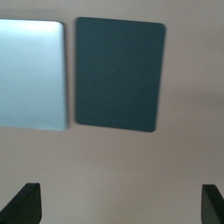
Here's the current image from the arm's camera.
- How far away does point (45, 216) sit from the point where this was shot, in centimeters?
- I'd say 66.1 cm.
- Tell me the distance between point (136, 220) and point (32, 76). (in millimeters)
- Roughly 383 mm.
